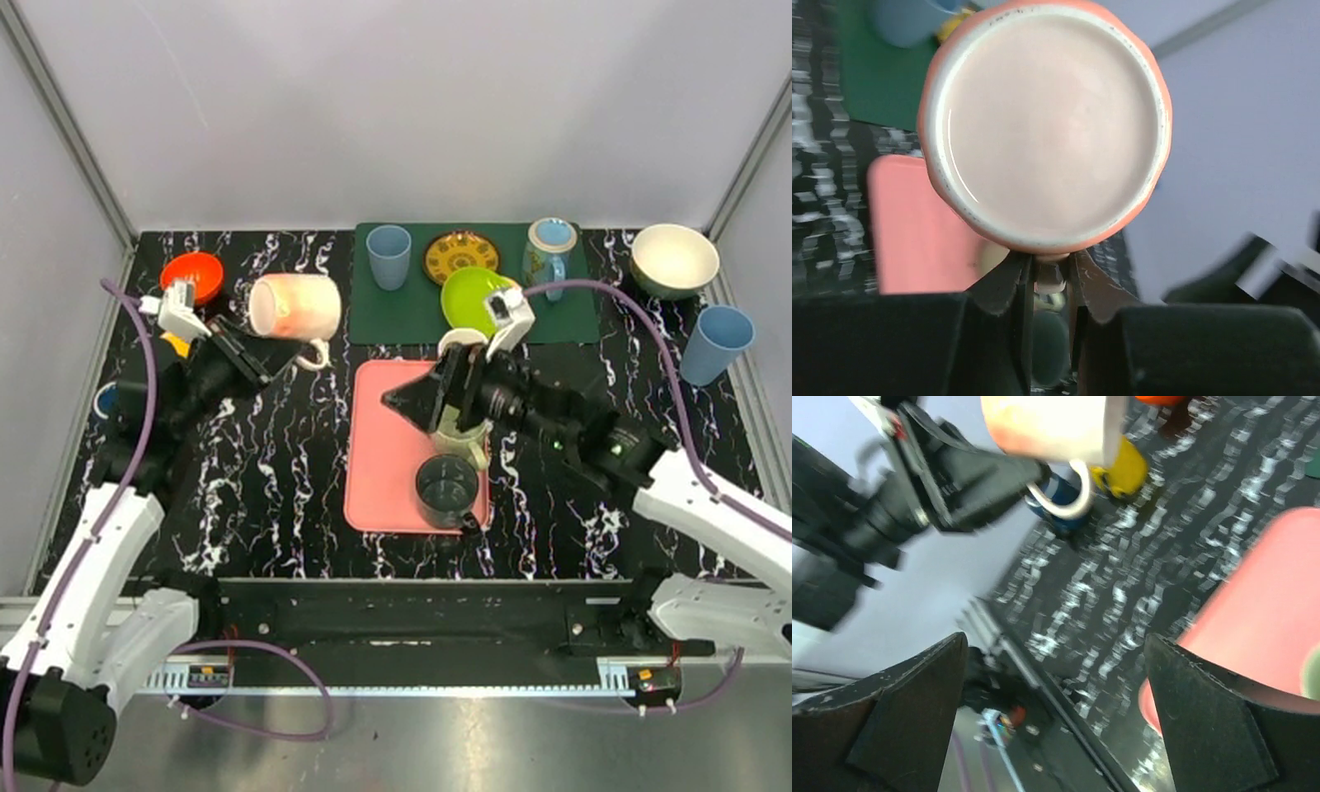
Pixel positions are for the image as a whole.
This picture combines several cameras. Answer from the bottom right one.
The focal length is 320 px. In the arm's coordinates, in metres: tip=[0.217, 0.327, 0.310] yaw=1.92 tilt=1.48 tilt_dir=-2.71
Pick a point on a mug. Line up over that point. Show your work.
Mug: pixel (1048, 421)
Spot straight below the gripper: (1248, 727)
Error right in the picture ≈ 0.008 m, after correcting for the viewing angle (in raw pixels, the point is left of the landing spot)
Error up in the picture ≈ 0.156 m
Picture right, in the arm's axes = (cos(yaw), sin(yaw)) = (cos(1.92), sin(1.92)) = (-0.342, 0.940)
Picture up, in the arm's axes = (-sin(yaw), cos(yaw)) = (-0.940, -0.342)
Move = error right × picture right + error up × picture up = 0.008 × (-0.342, 0.940) + 0.156 × (-0.940, -0.342) = (-0.149, -0.046) m
Goal = tip + move = (0.217, 0.327) + (-0.149, -0.046) = (0.068, 0.281) m
Length of the move = √((-0.149)² + (-0.046)²) = 0.156 m
Lined up before moving (within 0.02 m)? 0.156 ≥ 0.02, so no
